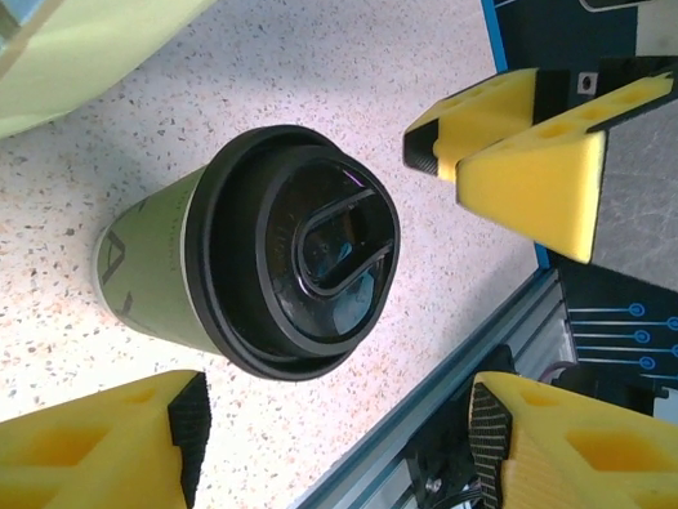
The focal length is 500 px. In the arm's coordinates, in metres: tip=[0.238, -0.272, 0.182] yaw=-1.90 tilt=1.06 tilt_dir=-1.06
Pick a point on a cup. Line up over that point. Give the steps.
Cup: at (259, 253)
Spot straight below the gripper: (18, 358)
Offset right in the image ≈ 0.020 m
Offset up in the image ≈ 0.033 m
Image right, in the arm's axes = (cos(yaw), sin(yaw)) = (cos(-1.90), sin(-1.90)) = (-0.323, -0.946)
Image up, in the arm's axes = (-sin(yaw), cos(yaw)) = (0.946, -0.323)
Move = offset right × image right + offset up × image up = 0.020 × (-0.323, -0.946) + 0.033 × (0.946, -0.323) = (0.025, -0.030) m
Goal = tip + move = (0.238, -0.272) + (0.025, -0.030) = (0.263, -0.302) m
Distance to move = √(0.025² + (-0.030)²) = 0.039 m
Already lined up (within 0.02 m)? 0.039 ≥ 0.02, so no
